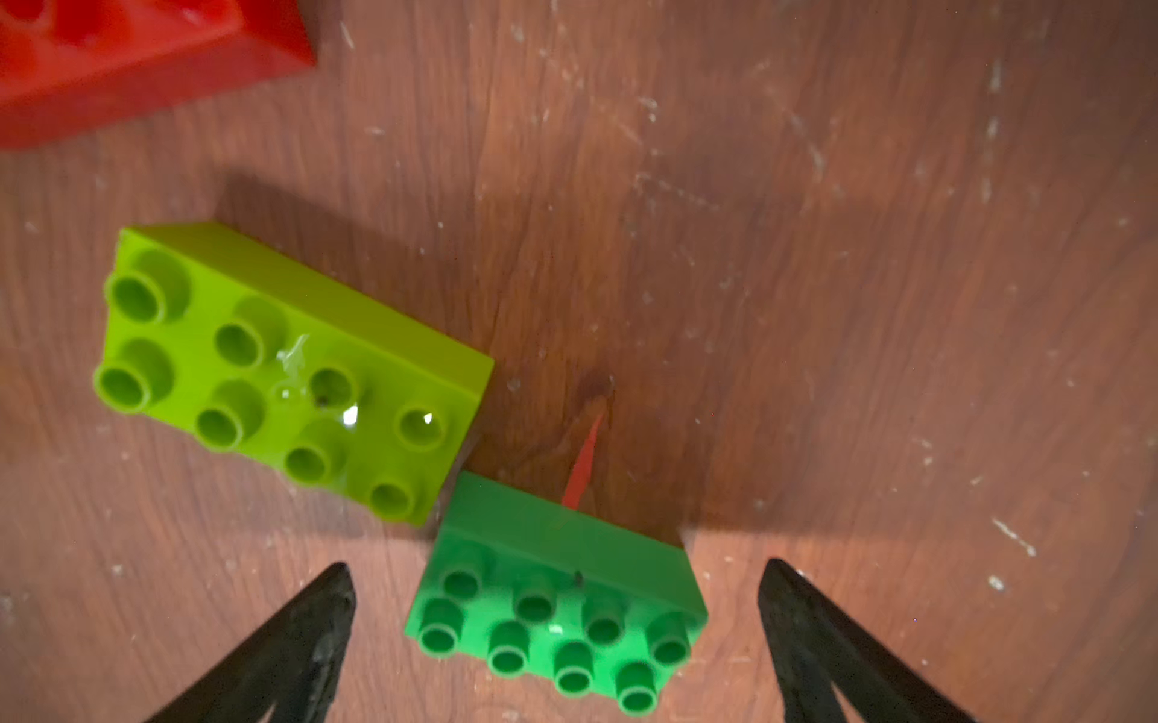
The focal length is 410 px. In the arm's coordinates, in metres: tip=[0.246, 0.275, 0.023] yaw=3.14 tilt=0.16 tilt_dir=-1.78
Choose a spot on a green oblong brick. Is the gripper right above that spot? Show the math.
Green oblong brick: at (558, 614)
Spot straight below the gripper: (561, 585)
Gap right in the picture ≈ -0.001 m
Gap up in the picture ≈ 0.001 m
Picture right, in the arm's axes = (cos(yaw), sin(yaw)) = (cos(3.14), sin(3.14)) = (-1.000, 0.002)
Picture up, in the arm's axes = (-sin(yaw), cos(yaw)) = (-0.002, -1.000)
Move = gap right · picture right + gap up · picture up = -0.001 · (-1.000, 0.002) + 0.001 · (-0.002, -1.000) = (0.001, -0.001) m
New position = tip + move = (0.246, 0.275) + (0.001, -0.001) = (0.247, 0.274) m
Distance to move = √(0.001² + (-0.001)²) = 0.001 m
Lined up (within 0.02 m)? 0.001 < 0.02, so yes
